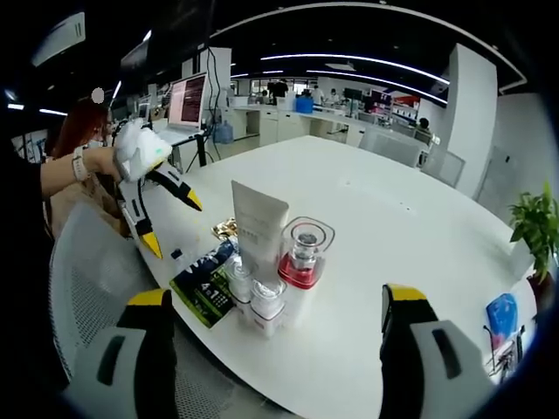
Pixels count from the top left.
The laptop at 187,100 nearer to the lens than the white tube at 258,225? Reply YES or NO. NO
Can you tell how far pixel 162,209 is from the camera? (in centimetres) 42.5
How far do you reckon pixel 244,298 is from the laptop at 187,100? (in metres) 0.766
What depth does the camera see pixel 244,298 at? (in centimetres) 16.6
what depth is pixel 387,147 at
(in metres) 1.006
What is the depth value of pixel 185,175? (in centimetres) 59.2
